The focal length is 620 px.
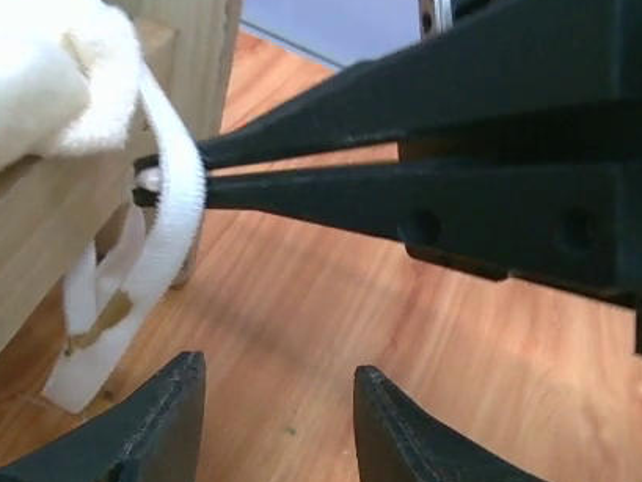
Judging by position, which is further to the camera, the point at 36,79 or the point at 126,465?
the point at 36,79

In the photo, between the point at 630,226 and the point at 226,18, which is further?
the point at 226,18

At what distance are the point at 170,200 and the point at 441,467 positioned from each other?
0.288 feet

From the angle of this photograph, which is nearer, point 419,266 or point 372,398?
point 372,398

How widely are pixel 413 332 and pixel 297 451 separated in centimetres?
8.9

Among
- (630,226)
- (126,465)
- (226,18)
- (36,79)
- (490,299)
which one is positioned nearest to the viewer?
(126,465)

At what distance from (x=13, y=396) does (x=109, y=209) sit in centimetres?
8.9

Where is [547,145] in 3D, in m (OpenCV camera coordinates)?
(0.041, -0.017, 0.117)

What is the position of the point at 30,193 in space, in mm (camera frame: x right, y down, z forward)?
(-67, -11, 138)

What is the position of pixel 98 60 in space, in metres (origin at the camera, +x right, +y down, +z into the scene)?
(-0.053, -0.043, 0.145)

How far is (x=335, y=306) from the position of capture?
29.4 cm

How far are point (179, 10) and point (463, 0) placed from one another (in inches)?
3.24

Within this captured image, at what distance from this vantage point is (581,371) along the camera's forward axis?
30.8cm

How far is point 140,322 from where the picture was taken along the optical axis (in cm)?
15.3

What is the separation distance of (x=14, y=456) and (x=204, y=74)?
148 mm

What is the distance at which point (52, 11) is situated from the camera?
14.3 centimetres

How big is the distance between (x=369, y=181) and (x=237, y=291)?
0.164 m

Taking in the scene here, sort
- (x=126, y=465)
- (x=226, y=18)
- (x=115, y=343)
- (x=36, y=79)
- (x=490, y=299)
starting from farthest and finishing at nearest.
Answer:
(x=490, y=299) > (x=226, y=18) > (x=115, y=343) > (x=36, y=79) > (x=126, y=465)

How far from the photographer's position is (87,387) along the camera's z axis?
0.168m

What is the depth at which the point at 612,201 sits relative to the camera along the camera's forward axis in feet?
0.327

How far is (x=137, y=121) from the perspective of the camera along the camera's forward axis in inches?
6.04

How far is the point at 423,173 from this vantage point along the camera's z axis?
0.126 meters

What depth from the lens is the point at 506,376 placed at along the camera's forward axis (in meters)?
0.292
